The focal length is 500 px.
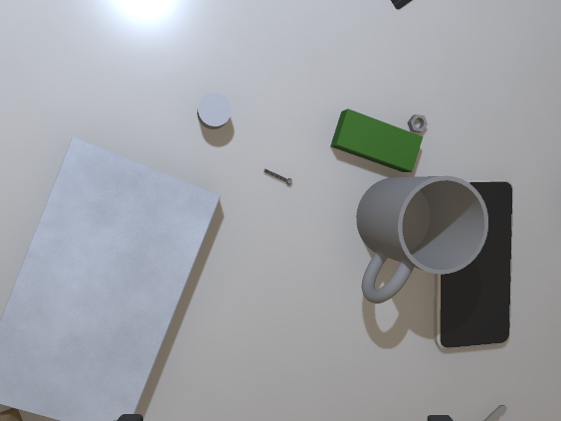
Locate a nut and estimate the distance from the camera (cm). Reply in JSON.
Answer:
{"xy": [421, 120], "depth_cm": 40.6}

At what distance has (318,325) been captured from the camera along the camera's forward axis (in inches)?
15.81

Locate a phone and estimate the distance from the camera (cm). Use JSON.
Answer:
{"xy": [482, 283], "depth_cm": 41.9}

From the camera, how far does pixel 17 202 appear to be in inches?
13.91

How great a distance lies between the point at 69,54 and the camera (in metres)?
0.355

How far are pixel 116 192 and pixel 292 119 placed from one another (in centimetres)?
14.3

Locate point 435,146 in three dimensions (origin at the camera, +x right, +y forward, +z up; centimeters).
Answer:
(12.8, 41.3, 5.3)

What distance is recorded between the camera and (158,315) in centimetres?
35.2

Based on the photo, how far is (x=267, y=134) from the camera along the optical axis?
1.264ft

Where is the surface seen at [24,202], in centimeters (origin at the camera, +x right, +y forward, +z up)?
(-18.3, 35.4, 0.6)

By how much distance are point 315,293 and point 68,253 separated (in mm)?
189

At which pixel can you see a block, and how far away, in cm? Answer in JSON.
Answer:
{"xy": [376, 140], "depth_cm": 38.4}

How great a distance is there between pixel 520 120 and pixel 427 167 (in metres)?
0.094

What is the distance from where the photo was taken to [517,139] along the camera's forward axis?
427 millimetres

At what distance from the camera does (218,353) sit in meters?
0.387

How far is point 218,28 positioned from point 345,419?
0.329 meters

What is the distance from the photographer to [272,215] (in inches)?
15.33

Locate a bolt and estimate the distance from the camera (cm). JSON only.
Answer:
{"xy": [279, 176], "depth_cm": 38.5}

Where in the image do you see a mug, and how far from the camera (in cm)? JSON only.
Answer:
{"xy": [428, 228], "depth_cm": 41.1}

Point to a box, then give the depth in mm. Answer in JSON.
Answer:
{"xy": [95, 290], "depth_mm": 343}
